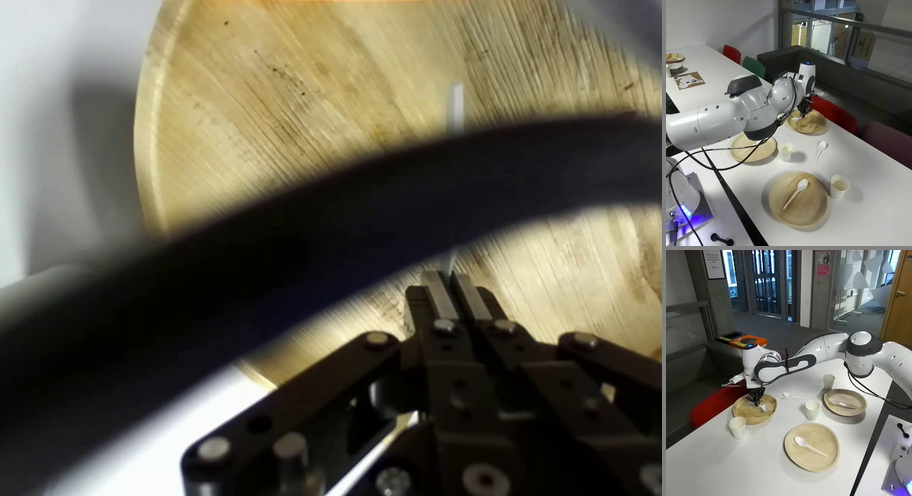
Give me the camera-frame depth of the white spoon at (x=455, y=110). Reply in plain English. Its depth is about 19.2 cm.
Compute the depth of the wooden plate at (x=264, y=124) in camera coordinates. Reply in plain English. Estimated at 19.6 cm.
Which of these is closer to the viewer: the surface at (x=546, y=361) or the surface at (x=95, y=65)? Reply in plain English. The surface at (x=546, y=361), by the look of it.
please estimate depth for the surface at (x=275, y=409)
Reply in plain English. It's 9.6 cm away.
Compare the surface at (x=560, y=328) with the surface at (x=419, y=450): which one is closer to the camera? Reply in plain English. The closer one is the surface at (x=419, y=450).
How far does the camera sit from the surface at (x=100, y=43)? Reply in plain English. Roughly 19.6 cm from the viewpoint.
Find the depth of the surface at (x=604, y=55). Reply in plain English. It's 18.4 cm away.
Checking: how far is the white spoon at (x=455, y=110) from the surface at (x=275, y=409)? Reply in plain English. approx 14.6 cm
